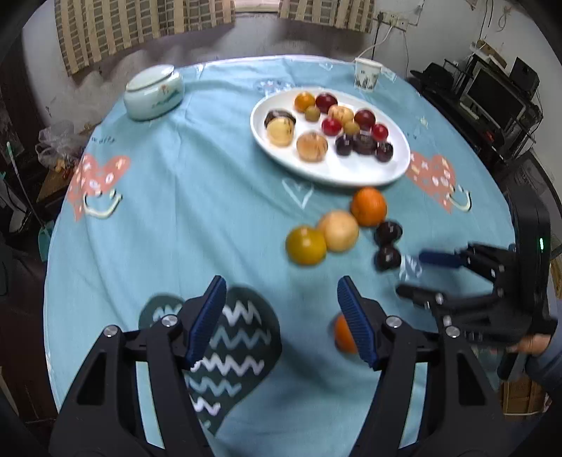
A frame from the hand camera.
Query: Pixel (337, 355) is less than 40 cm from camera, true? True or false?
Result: True.
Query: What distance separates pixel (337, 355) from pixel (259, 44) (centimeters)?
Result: 118.3 cm.
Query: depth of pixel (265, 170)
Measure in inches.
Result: 10.8 in.
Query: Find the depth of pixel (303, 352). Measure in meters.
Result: 0.173 m.
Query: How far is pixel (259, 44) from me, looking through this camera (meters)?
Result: 0.786 m.
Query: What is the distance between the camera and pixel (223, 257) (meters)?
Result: 0.213 m.
